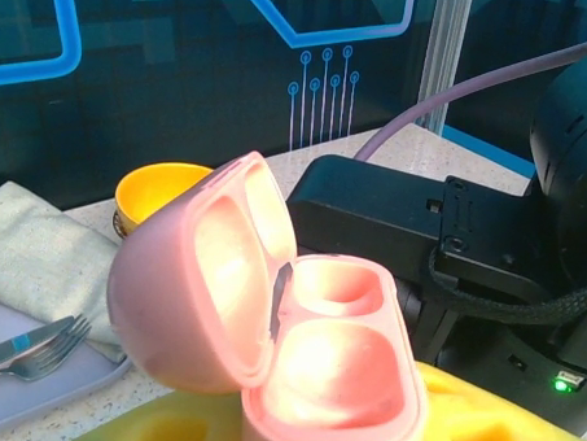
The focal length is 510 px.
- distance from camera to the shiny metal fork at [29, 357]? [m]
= 0.37
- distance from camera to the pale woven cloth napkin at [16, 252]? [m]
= 0.44
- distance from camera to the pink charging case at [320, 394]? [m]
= 0.06
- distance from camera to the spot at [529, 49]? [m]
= 0.69
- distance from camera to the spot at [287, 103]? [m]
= 0.67
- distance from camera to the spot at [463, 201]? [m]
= 0.16
